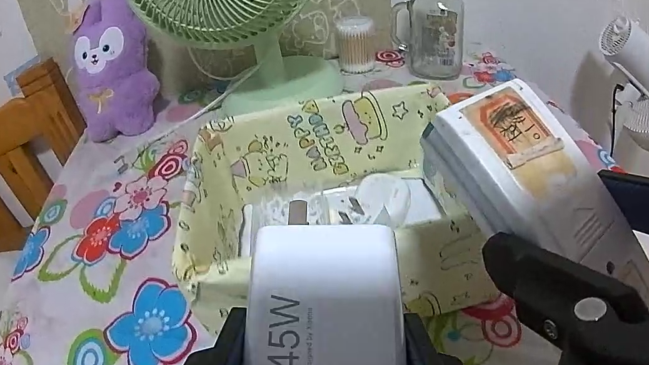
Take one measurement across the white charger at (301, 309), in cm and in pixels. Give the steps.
Real size: about 4.4 cm
Edges: (247, 309), (402, 311)
Size in the image = sqrt((402 - 247)^2 + (311 - 309)^2) = 155 px
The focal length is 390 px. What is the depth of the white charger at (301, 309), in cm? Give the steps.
Distance = focal length * real size / size in the image = 390 * 4.4 / 155 = 11.1 cm
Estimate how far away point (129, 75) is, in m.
0.469
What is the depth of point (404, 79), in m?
0.511
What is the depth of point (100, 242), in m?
0.360
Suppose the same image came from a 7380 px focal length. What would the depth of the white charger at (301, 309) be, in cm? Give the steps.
Distance = focal length * real size / size in the image = 7380 * 4.4 / 155 = 209.5 cm
